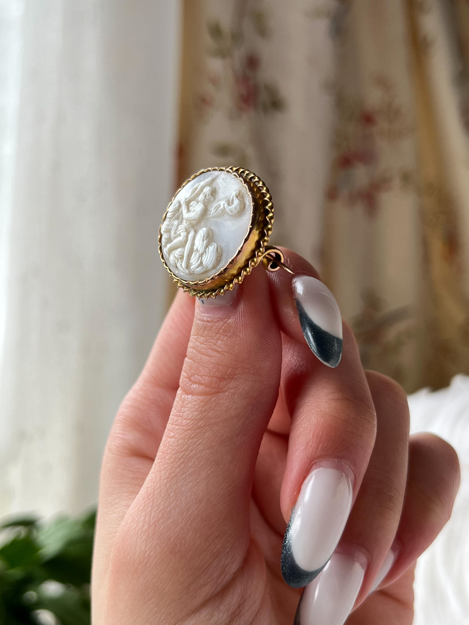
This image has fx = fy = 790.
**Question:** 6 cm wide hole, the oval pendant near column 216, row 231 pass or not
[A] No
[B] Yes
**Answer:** B

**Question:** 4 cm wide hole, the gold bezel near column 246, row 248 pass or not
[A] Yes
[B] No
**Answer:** A

